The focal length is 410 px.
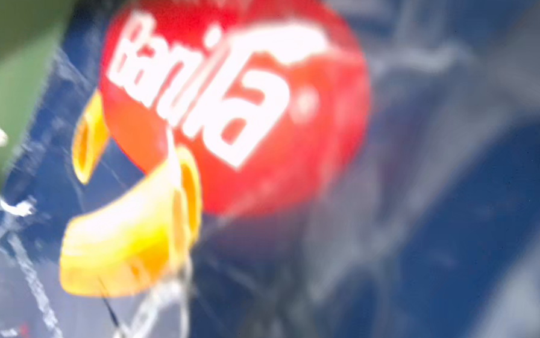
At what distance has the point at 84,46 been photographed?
0.127 meters

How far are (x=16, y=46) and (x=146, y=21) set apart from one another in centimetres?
6.9

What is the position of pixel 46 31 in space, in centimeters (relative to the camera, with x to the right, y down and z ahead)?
(-8.4, -4.9, 14.6)

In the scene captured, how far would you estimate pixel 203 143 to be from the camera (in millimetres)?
79

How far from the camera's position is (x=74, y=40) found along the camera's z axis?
13.4 centimetres

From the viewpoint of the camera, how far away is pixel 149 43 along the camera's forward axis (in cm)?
10.2

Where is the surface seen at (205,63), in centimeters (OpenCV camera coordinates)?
(-1.4, -2.0, 8.5)

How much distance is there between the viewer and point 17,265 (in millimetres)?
105

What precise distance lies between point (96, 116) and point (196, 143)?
0.043 metres

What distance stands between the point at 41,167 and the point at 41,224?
0.80 inches

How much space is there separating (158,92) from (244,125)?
0.096 ft

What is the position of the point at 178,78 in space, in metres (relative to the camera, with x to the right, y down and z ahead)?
(-0.020, -0.018, 0.089)

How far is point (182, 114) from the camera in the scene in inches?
3.34

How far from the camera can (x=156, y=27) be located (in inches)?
4.02

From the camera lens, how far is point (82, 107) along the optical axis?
0.372 ft

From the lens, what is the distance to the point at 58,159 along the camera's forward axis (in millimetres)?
112
